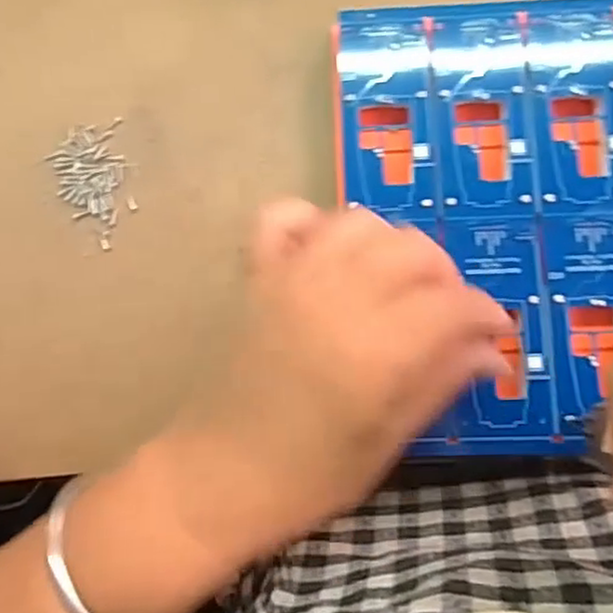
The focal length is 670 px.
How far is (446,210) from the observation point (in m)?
0.281

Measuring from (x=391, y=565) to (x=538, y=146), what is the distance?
17.6cm

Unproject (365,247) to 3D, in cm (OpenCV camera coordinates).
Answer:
(2.0, -2.1, 22.5)

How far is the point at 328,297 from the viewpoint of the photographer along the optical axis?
0.706 feet

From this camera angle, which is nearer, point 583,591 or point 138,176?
point 583,591

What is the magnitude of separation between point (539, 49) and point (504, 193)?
0.214 ft

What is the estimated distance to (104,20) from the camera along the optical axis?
1.013 ft

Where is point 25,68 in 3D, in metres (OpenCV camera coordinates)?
(-0.136, -0.116, 0.307)

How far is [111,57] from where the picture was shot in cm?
30.8

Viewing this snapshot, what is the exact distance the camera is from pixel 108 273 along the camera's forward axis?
0.308 m

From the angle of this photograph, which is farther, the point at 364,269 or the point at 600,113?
the point at 600,113

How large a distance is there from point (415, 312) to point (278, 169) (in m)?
0.120

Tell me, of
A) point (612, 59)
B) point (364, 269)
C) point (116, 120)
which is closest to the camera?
point (364, 269)

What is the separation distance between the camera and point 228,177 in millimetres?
303

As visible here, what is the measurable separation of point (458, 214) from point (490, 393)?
0.245 feet

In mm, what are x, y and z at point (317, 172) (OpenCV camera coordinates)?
(5, -63, 302)

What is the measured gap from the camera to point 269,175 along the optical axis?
0.302 meters

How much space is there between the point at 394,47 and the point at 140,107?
0.400 ft

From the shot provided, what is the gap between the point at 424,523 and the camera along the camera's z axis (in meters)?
0.295

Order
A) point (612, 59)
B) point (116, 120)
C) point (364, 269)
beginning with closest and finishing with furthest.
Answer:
point (364, 269) < point (612, 59) < point (116, 120)

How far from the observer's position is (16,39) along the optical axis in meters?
0.307

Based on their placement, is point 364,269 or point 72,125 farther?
point 72,125

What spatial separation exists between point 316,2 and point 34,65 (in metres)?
0.139
